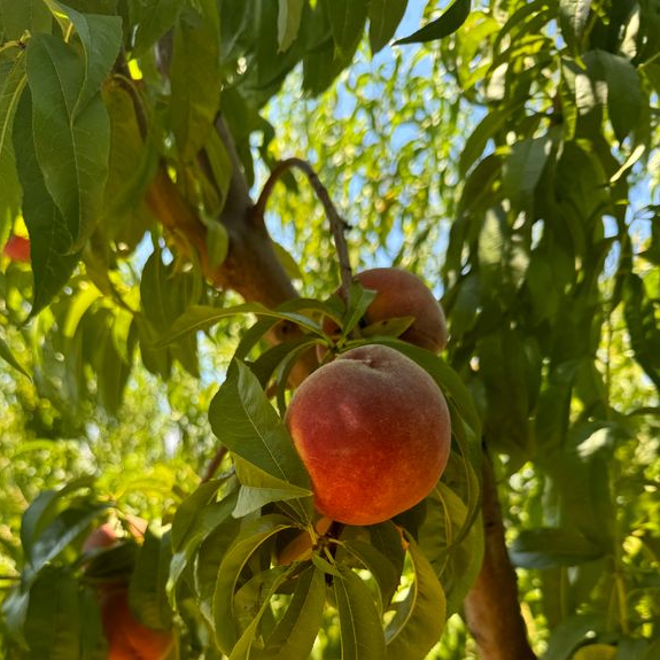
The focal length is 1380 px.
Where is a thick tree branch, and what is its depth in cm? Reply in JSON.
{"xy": [492, 576], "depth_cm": 90.3}
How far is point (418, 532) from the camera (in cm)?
65.5
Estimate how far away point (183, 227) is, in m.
0.83
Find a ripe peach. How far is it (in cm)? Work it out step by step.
Location: (371, 435)
Opposite edges: (369, 346), (369, 525)
Size in pixels = 525 - 346 = 179 px
True size ≈ 7.4 cm
Depth = focal length × true size / size in pixels = 1380 × 7.4 / 179 = 57.1 cm
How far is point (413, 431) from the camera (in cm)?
57.3
